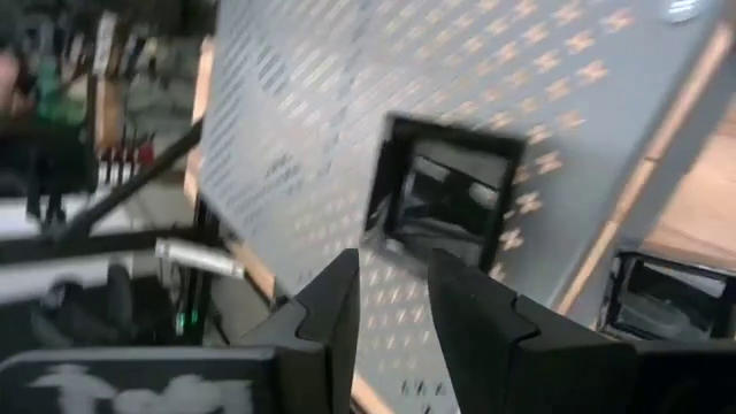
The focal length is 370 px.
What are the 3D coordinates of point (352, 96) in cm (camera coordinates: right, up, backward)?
(-0.8, 6.0, -20.5)

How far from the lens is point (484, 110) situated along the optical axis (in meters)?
0.150

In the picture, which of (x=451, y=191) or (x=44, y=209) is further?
(x=44, y=209)

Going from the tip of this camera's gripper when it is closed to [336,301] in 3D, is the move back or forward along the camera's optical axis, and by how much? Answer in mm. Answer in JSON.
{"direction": "back", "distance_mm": 36}

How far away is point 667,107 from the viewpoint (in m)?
0.113

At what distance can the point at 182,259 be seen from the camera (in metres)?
0.645

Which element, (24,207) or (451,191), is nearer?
(451,191)

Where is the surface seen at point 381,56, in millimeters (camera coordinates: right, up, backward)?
(8, 75, -188)

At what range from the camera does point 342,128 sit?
212 mm

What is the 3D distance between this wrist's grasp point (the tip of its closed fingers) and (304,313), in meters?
0.046

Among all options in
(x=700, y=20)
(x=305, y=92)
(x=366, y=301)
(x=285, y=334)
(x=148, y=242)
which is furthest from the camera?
(x=148, y=242)

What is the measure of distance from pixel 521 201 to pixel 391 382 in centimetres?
11.7

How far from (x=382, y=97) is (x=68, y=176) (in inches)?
73.06

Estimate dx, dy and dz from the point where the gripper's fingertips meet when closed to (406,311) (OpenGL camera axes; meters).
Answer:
(0.009, -0.033, -0.075)

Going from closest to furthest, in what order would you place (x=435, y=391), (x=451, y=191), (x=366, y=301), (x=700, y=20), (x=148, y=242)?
(x=700, y=20) < (x=451, y=191) < (x=435, y=391) < (x=366, y=301) < (x=148, y=242)

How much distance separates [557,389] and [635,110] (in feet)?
0.334

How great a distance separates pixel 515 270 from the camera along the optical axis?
0.144 m

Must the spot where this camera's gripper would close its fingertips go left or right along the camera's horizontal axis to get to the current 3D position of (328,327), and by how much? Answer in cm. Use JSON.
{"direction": "left", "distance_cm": 1.7}

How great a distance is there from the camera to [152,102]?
1.742 meters

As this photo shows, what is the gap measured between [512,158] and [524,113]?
1.7 cm

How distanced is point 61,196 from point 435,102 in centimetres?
185.4

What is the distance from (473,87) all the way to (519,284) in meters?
0.081

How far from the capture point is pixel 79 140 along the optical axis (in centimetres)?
157.3

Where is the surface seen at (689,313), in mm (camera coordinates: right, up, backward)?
(194, -64, -222)

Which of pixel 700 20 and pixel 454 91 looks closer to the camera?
pixel 700 20

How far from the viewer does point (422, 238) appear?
0.528ft

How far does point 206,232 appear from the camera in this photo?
681 millimetres
